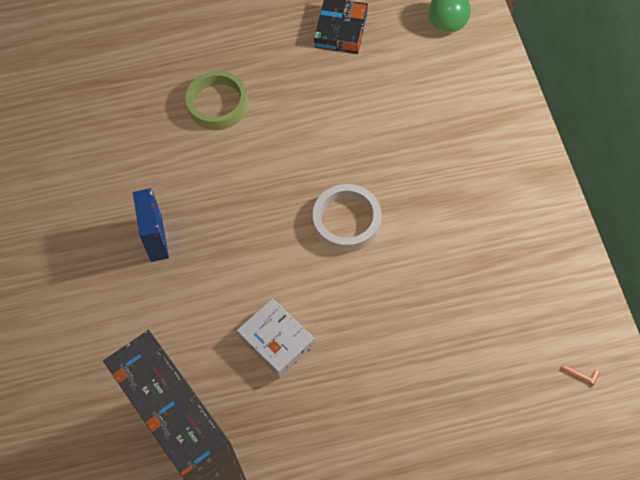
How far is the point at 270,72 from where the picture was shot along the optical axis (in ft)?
5.049

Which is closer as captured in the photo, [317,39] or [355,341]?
[355,341]

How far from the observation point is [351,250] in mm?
1393

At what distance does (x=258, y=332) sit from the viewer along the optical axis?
131.7 centimetres

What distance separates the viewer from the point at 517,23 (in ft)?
7.236

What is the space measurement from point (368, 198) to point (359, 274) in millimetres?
112

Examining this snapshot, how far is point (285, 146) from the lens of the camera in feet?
4.849

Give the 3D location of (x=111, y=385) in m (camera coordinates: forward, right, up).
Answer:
(1.319, -0.280, -0.196)

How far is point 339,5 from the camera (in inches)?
61.39

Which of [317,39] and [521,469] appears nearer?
[521,469]

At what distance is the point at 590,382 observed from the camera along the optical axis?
1297 mm

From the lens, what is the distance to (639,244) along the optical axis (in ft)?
5.886

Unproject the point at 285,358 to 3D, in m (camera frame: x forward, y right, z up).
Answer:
(1.300, -0.046, -0.157)

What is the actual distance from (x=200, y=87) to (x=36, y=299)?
0.409 metres

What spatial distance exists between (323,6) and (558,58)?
0.650m

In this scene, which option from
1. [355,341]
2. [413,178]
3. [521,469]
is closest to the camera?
[521,469]

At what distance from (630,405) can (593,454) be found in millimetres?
85
